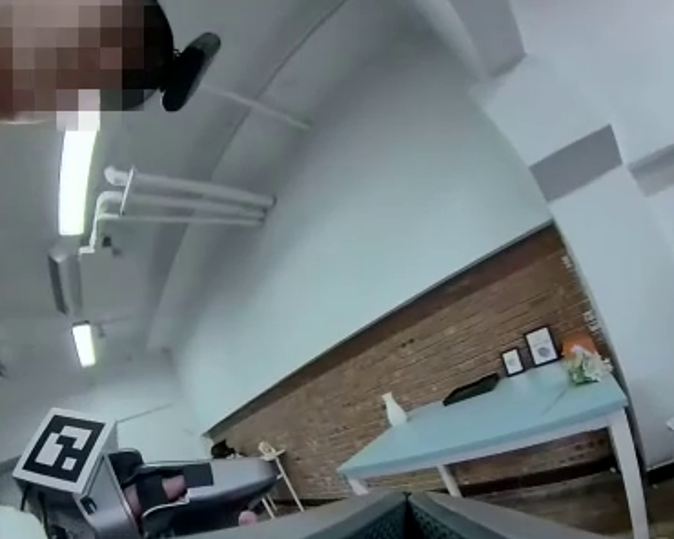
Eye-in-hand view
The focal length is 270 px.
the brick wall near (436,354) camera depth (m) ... 1.60
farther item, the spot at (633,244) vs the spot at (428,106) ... spot at (428,106)
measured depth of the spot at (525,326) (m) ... 1.24
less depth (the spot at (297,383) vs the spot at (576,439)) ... spot at (576,439)
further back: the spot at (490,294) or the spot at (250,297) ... spot at (250,297)
